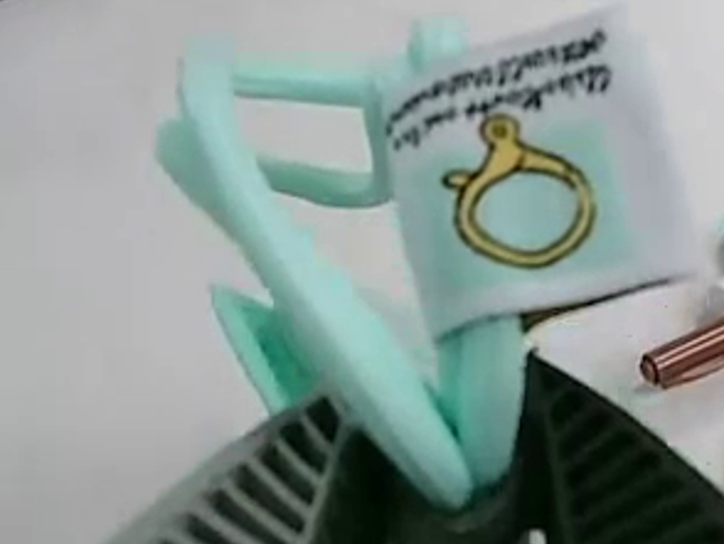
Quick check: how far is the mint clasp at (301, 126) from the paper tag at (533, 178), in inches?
~12.7 in
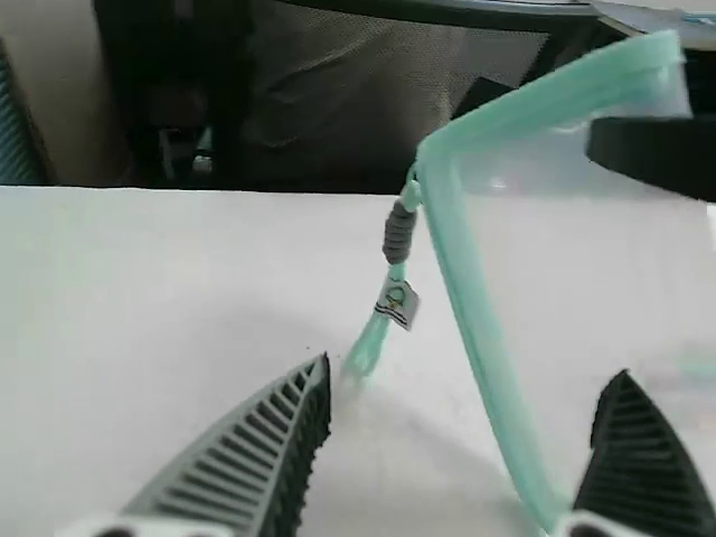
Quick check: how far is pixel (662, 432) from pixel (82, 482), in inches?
~9.9 in
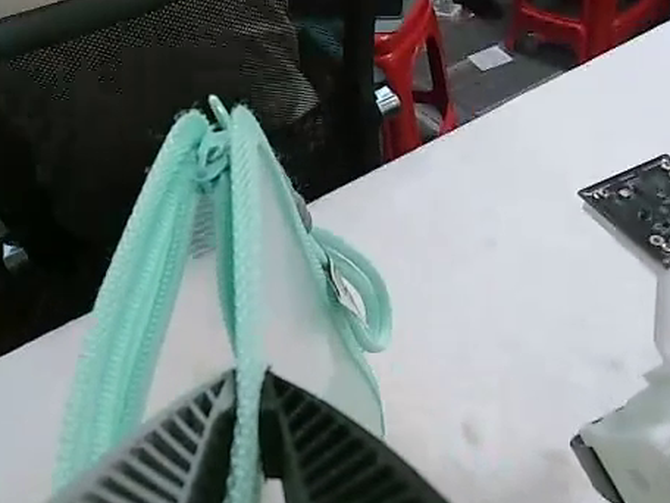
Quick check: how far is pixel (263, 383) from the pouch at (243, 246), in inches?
~1.4 in
